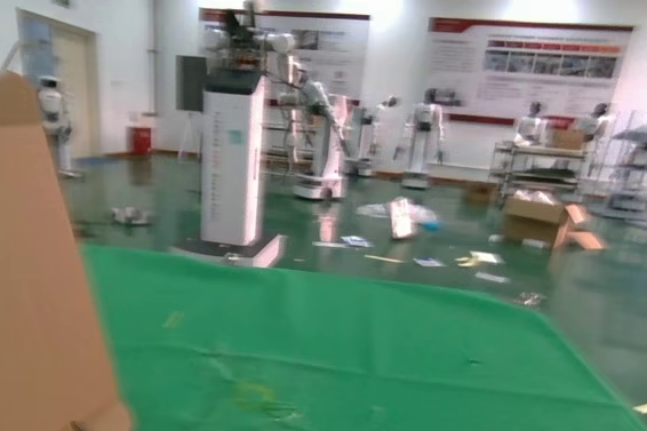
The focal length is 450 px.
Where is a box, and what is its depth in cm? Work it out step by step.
Location: (551, 223)
Edge pixels: (551, 246), (556, 204)
Size in pixels = √((556 - 551)² + (246 - 204)²) = 42 px
Physical size ≈ 35.8 cm
Distance = focal length × physical size / size in pixels = 450 × 35.8 / 42 = 383.6 cm
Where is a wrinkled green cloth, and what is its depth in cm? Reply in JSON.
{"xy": [328, 408], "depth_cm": 46.0}
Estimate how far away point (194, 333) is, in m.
0.59
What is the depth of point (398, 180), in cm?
591.9
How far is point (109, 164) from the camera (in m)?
5.75
